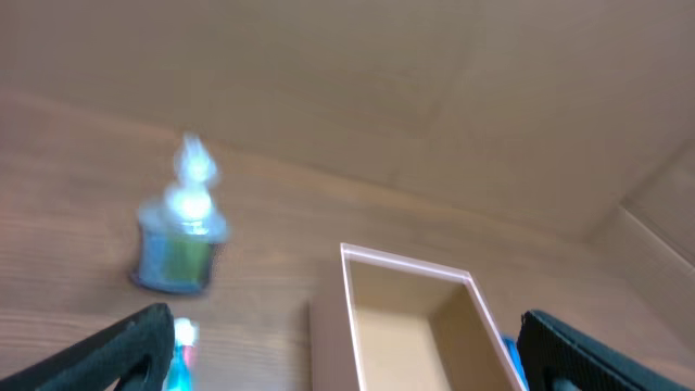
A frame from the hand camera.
Question: Drag the bottle at pixel (185, 231) horizontally toward the nearest side edge of the frame. Which of its sides is at the back, right or left?
Answer: right

Question: If an object sitting exactly at the photo's centre swapped places with the bottle at pixel (185, 231), which way would the bottle at pixel (185, 231) move, right or left?
Answer: right

